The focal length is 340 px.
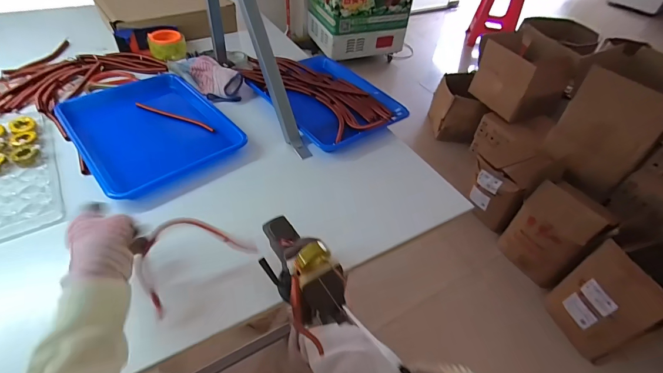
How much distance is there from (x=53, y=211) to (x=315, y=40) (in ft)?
7.87

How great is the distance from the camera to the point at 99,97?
69.9 cm

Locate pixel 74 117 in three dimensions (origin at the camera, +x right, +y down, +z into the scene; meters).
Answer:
(-0.489, -0.131, 0.641)

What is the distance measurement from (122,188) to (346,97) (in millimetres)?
486

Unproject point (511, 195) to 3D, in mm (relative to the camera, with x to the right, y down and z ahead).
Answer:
(711, 36, 1329)

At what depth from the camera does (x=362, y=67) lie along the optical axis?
2523 millimetres

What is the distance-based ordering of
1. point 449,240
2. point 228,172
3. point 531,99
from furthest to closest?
point 531,99, point 449,240, point 228,172

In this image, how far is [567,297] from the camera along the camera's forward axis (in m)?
1.12

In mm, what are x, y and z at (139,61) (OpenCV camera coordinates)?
(-466, -303, 818)

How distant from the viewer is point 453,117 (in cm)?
178.4

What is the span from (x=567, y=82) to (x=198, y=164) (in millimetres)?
1583

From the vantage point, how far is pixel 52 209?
0.52 m

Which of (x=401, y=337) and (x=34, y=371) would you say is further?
(x=401, y=337)

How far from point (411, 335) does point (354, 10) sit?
6.245 feet

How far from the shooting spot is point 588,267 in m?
1.04

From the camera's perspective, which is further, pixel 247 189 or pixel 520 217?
pixel 520 217

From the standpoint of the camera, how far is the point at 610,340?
1008mm

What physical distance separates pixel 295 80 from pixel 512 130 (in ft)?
3.73

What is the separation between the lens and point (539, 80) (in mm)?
1530

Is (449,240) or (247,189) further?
(449,240)

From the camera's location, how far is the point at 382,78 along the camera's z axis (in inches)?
101.26

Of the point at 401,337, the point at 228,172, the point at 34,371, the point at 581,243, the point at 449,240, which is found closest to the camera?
the point at 34,371

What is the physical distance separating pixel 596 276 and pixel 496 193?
0.45m
